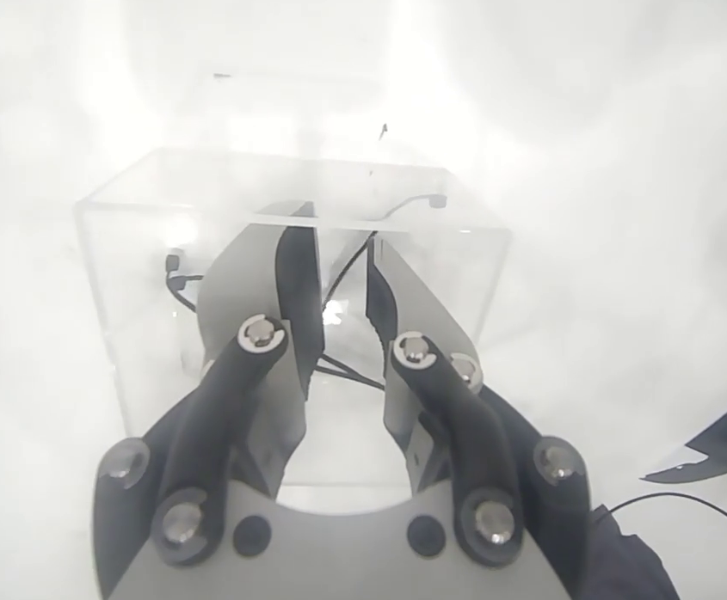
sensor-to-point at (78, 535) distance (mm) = 225
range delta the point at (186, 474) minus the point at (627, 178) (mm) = -72
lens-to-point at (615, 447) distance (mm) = 223
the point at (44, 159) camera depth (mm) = 115
